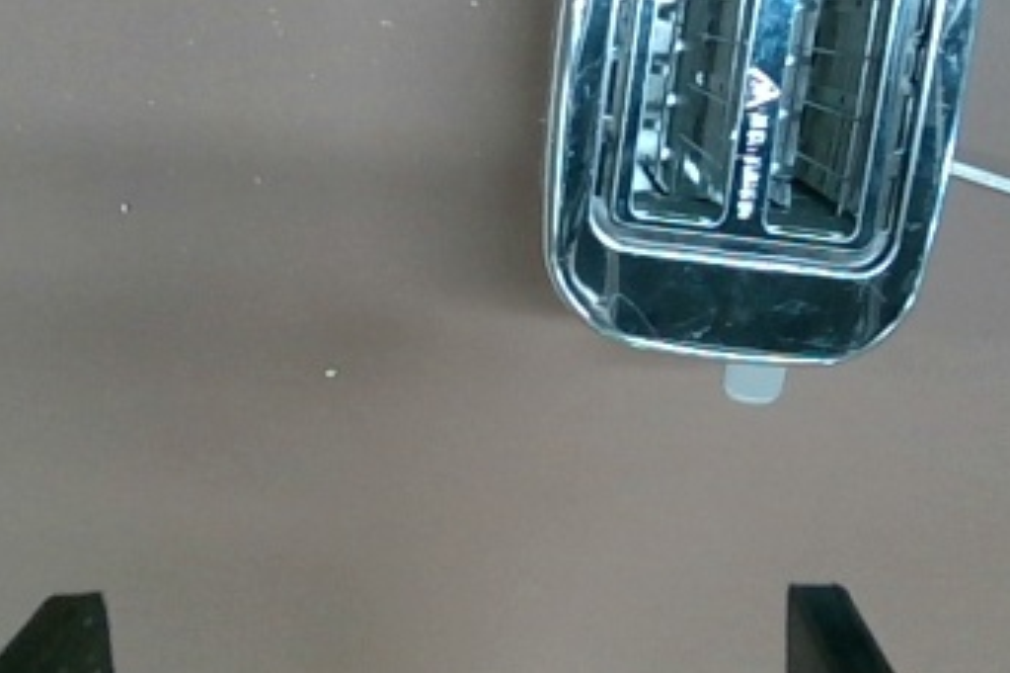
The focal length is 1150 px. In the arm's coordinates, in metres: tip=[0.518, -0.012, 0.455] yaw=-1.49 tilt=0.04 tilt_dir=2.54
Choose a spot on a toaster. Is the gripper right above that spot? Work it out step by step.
Toaster: pixel (774, 114)
Spot straight below the gripper: (520, 175)
Offset right in the image: about 0.100 m
Offset up in the image: about 0.047 m
Image right, in the arm's axes = (cos(yaw), sin(yaw)) = (cos(-1.49), sin(-1.49)) = (0.081, -0.997)
Image up, in the arm's axes = (-sin(yaw), cos(yaw)) = (0.997, 0.081)
Move = offset right * image right + offset up * image up = 0.100 * (0.081, -0.997) + 0.047 * (0.997, 0.081) = (0.055, -0.096) m
Target = tip + move = (0.518, -0.012) + (0.055, -0.096) = (0.573, -0.108) m
Distance to move = sqrt(0.055^2 + (-0.096)^2) = 0.111 m
Lined up (within 0.02 m)? 0.111 >= 0.02, so no
